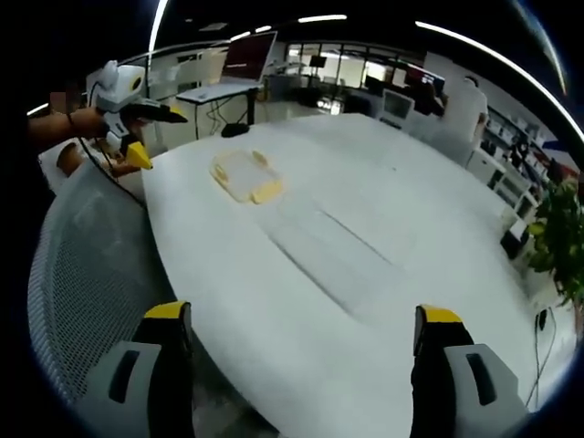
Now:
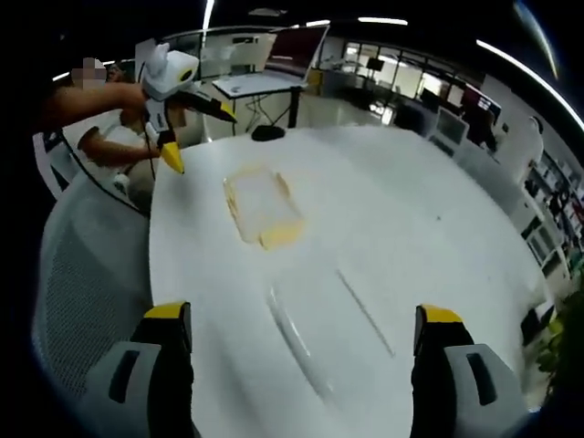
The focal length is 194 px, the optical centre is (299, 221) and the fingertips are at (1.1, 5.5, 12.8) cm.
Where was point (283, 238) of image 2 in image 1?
[270, 193]
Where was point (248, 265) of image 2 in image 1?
[246, 216]
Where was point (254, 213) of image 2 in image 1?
[242, 182]
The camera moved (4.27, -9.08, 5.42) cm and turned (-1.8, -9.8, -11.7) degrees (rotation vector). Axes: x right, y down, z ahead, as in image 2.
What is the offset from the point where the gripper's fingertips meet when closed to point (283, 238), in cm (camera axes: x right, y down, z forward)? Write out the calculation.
In image 1: (270, 193)
Lens distortion: small
With the camera's turn undone = (270, 193) rotated by (1.8, 9.8, 11.7) degrees = (310, 185)
Disparity in y = 185 - 238 = -53 px
Pixels from centre = 185 - 221 = -36 px
Depth = (focal length · move down - pixels from centre · move ahead) / disparity = (194 · (-9.08) - (-36) · 5.42) / (-53) = (-1761.52 - (-195.12)) / (-53) = -1566.4 / (-53) = 29.6 cm
Right of the camera = (x - centre x) · depth / focal length = (283 - 299) · 29.6 / 194 = -2.4 cm
Down from the camera = (y - centre y) · depth / focal length = (238 - 221) · 29.6 / 194 = 2.6 cm
Offset = (right, down, depth) - fingertips = (-2.4, 2.6, 29.6) - (1.1, 5.5, 12.8) = (-3.5, -2.9, 16.8) cm
Would closing now pinch that exact spot? no
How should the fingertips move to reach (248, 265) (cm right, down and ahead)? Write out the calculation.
In image 1: (246, 216)
Lens distortion: small
With the camera's turn undone = (246, 216) rotated by (1.8, 9.8, 11.7) degrees = (283, 203)
Disparity in y = 203 - 265 = -62 px
Pixels from centre = 203 - 221 = -18 px
Depth = (focal length · move down - pixels from centre · move ahead) / disparity = (194 · (-9.08) - (-18) · 5.42) / (-62) = (-1761.52 - (-97.56)) / (-62) = -1663.96 / (-62) = 26.8 cm
Right of the camera ≈ -7.4 cm
Down from the camera ≈ 6.2 cm
Offset = (right, down, depth) - fingertips = (-7.4, 6.2, 26.8) - (1.1, 5.5, 12.8) = (-8.5, 0.7, 14.0) cm
Would closing now pinch that exact spot? no
